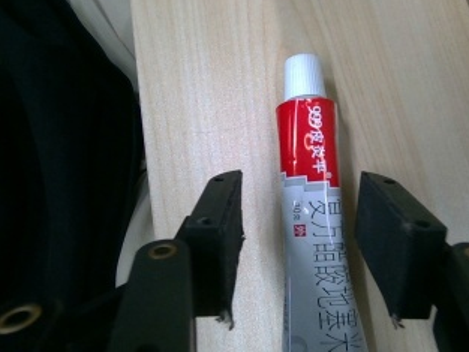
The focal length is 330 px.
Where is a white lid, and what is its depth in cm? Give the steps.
Pixel: (301, 74)
Opposite edges: (285, 77), (322, 77)
Size in pixels = 322 - 285 = 37 px
Real size: about 1.3 cm
Distance = focal length * real size / size in pixels = 330 * 1.3 / 37 = 11.6 cm
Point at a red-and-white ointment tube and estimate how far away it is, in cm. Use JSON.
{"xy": [322, 321], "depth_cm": 9.9}
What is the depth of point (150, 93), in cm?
14.7
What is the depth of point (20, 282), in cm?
18.2
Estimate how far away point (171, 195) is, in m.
0.13
